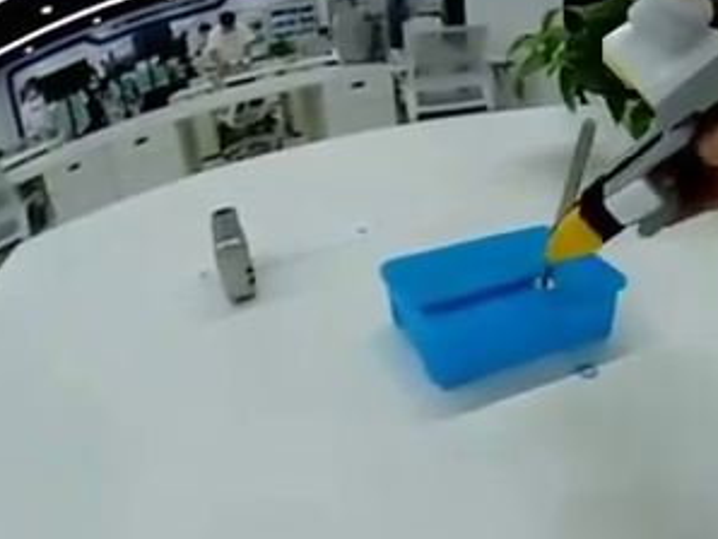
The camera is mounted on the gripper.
### Which sits in front relative to the camera, the spot at (355, 167) or the spot at (97, 415)?
the spot at (97, 415)

### Is the spot at (174, 374) in front of the spot at (668, 145), as seen from the camera? Reply YES or NO.
NO

### Give me the depth of the spot at (203, 39). Give it in centimetres. A rough figure will do.
496 centimetres

### Find the distance between the spot at (68, 357) and the camera. Give it in centimetres. A rough figure will do.
48 centimetres

### what is distance of the spot at (403, 427) to the camera
Give it in centimetres. A rough figure will do.
32 centimetres

### In three-dimensional space, how far apart are the spot at (97, 415) and the spot at (403, 427)? Give it in centimetres. A rough figure will do.
27 centimetres

### how far between the spot at (174, 374) and the spot at (68, 357)
Give it in centimetres. A rough figure will do.
17 centimetres

### What is the Euclidean distance between the spot at (355, 167) and the spot at (668, 145)? Give it in centimetres. A rough figure will do.
67 centimetres

